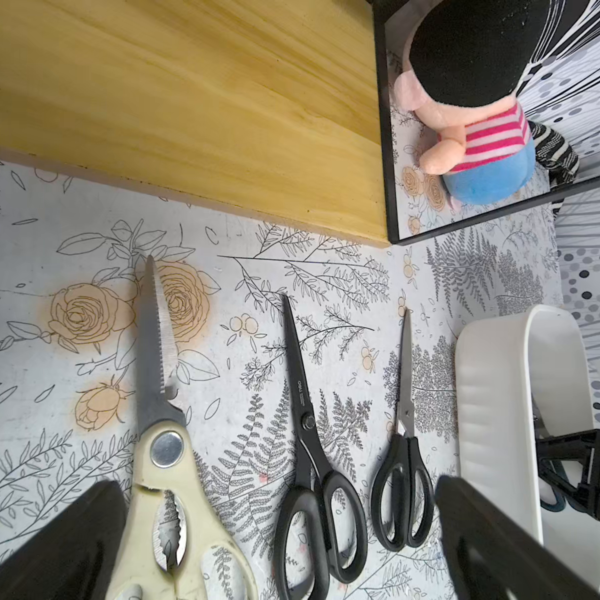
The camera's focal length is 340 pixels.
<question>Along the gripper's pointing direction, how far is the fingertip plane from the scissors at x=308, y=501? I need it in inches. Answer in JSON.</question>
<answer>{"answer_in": 2.7}</answer>
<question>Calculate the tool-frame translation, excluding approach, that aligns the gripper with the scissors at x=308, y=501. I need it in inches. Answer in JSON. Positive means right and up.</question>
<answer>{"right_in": 0.9, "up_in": -4.0}</answer>
